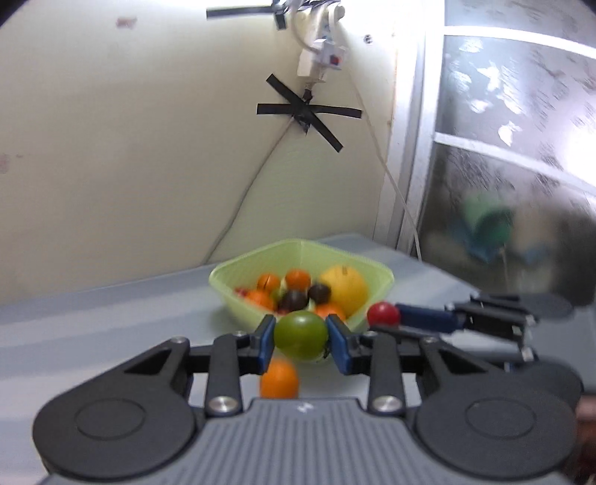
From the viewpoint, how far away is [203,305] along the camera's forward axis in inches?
13.04

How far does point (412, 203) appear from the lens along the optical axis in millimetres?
623

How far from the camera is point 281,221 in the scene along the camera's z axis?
1.667 feet

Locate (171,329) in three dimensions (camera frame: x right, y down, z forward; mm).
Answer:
(-149, 82, 280)

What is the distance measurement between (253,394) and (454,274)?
0.552 meters

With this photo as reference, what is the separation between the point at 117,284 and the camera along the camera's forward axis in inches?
14.02

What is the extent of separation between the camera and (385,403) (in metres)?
0.057

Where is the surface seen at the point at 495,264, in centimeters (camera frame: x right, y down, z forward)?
(41.3, 1.7, 49.6)

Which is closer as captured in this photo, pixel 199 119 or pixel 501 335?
pixel 501 335

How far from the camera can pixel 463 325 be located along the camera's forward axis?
0.171 meters

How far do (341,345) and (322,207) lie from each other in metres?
0.458

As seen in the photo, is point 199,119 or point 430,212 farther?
point 430,212

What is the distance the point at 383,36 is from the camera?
454mm

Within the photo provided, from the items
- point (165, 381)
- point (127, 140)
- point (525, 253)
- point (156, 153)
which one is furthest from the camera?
point (525, 253)

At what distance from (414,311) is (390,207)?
1.635ft

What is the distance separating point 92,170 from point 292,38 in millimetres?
374

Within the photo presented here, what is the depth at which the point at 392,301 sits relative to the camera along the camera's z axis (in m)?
0.367
